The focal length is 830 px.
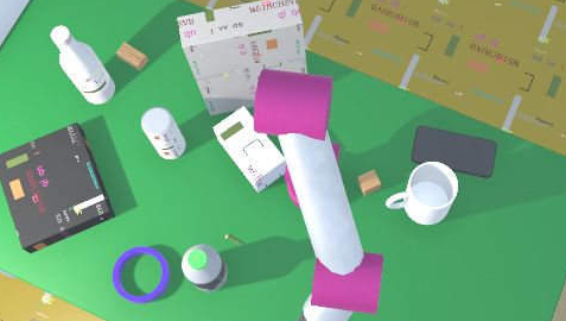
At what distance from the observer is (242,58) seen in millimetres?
1335

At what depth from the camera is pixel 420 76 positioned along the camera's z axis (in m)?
2.192

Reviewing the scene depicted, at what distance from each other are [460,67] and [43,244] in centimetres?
121.9

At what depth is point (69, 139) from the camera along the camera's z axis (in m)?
1.494

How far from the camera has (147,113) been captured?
1400mm

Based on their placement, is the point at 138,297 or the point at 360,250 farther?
the point at 138,297

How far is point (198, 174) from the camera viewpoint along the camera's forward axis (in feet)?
4.932

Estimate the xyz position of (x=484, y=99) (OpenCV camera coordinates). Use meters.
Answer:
(0.533, -0.161, 2.161)

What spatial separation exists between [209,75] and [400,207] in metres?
0.398

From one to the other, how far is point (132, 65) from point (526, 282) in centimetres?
81.9

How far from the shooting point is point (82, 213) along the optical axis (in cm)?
145.1

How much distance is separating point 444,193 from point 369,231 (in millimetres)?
150

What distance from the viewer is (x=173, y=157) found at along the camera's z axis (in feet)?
4.932

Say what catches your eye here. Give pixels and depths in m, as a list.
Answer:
- bottle (204, 268): 1.336 m
- mug (428, 192): 1.461 m
- block (132, 56): 1.560 m
- box (242, 49): 1.303 m

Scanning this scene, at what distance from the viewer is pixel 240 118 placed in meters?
1.455

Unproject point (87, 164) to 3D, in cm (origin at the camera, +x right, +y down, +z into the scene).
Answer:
(-34.4, 0.7, 147.8)
